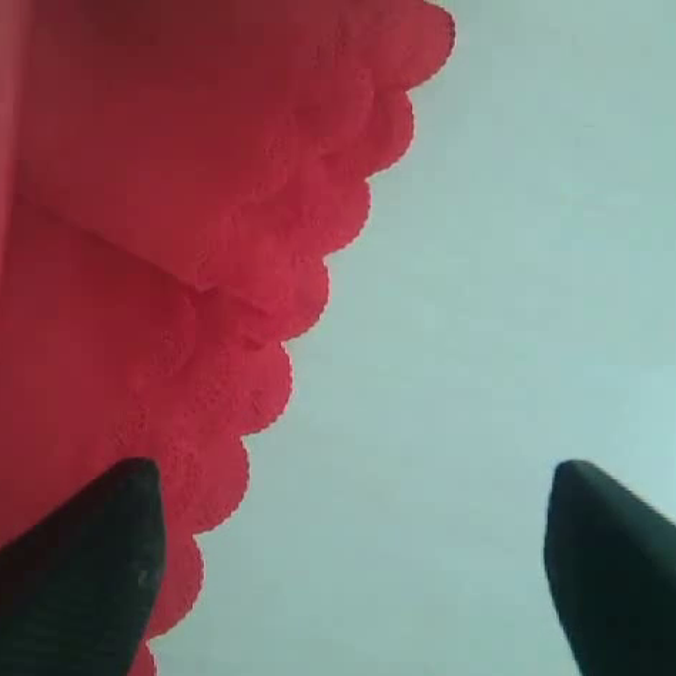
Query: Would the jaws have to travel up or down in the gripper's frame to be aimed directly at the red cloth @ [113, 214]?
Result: up
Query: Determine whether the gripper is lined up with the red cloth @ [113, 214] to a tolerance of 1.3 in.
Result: no
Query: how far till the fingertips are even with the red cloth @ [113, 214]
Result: 138 mm
